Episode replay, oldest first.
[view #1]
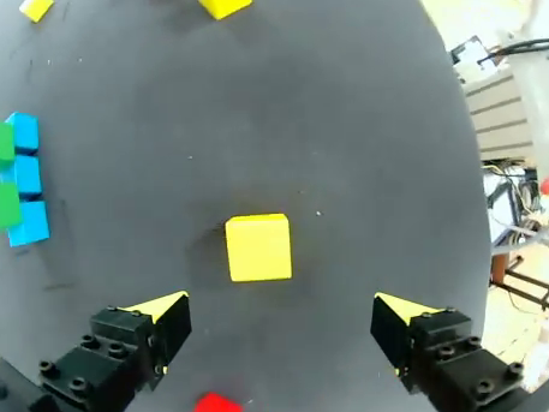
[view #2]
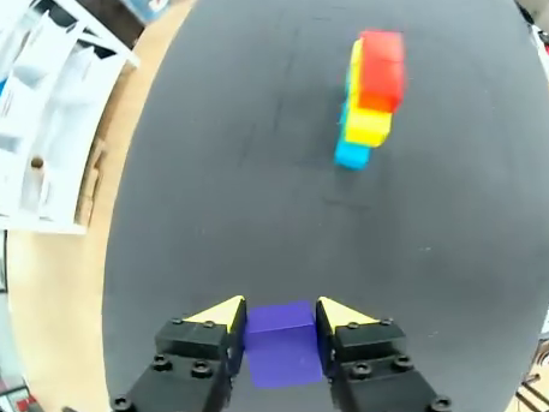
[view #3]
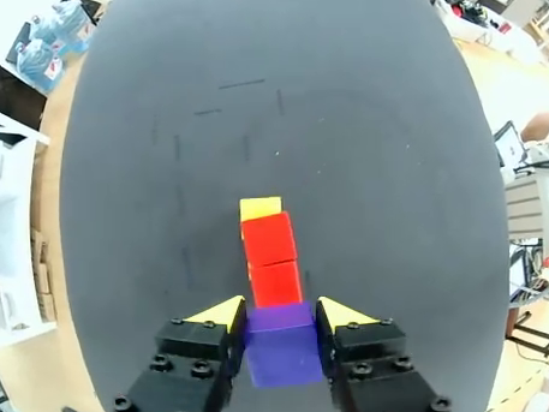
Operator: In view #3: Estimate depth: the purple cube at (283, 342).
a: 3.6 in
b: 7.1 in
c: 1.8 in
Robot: a: 3.6 in
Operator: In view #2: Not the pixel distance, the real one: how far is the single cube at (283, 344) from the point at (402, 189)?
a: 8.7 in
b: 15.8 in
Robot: a: 8.7 in
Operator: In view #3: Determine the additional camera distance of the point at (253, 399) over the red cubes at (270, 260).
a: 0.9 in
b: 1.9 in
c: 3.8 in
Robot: c: 3.8 in
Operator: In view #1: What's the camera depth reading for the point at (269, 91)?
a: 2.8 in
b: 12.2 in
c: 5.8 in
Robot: c: 5.8 in
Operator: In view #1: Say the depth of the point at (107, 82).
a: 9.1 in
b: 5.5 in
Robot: b: 5.5 in
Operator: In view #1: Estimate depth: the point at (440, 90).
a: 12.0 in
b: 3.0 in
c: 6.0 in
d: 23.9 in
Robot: c: 6.0 in
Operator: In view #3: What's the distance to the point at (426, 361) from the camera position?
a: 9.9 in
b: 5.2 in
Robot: a: 9.9 in
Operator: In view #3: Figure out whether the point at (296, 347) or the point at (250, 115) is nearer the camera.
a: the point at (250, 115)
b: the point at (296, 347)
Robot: b: the point at (296, 347)
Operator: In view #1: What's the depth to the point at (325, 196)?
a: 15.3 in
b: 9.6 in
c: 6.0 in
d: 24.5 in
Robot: c: 6.0 in
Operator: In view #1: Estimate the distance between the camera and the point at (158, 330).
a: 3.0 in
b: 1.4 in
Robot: a: 3.0 in
